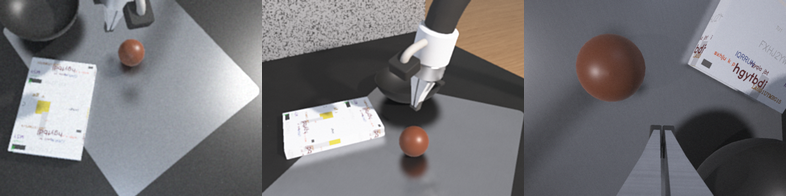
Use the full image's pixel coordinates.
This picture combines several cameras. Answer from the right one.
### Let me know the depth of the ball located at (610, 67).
12.9 cm

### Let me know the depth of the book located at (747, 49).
19.1 cm

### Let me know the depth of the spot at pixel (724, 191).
27.8 cm

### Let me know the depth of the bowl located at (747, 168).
27.4 cm

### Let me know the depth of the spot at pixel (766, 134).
26.6 cm

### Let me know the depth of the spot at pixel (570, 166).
21.2 cm

